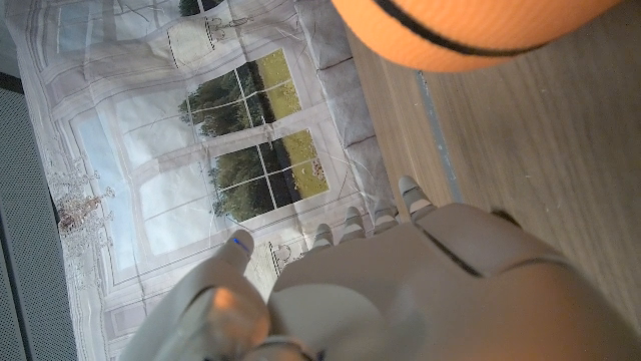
Q1. What's the 3D distance the surface at (167, 22) to the surface at (199, 93)?
a: 44.1 cm
b: 11.8 cm
c: 22.8 cm
d: 85.4 cm
A1. c

Q2. What's the 3D distance the surface at (553, 165) to the surface at (517, 18)?
a: 40.8 cm
b: 22.5 cm
c: 12.5 cm
d: 6.9 cm
A2. c

Q3. What's the 3D distance the surface at (421, 147) to the surface at (354, 126)?
a: 24.3 cm
b: 99.2 cm
c: 200.5 cm
d: 49.1 cm
A3. a

Q4. Estimate the camera's range to the surface at (517, 18).
a: 10.9 cm
b: 5.4 cm
c: 3.8 cm
d: 7.7 cm
A4. b

Q5. Determine whether the surface at (511, 152) is positioned farther from the camera than the surface at (421, 147).
a: Yes
b: No
A5. b

Q6. Distance of the surface at (199, 93) from the lens?
a: 54.7 cm
b: 99.9 cm
A6. a

Q7. The surface at (354, 126) — depth?
a: 52.4 cm
b: 114.7 cm
c: 250.7 cm
A7. a

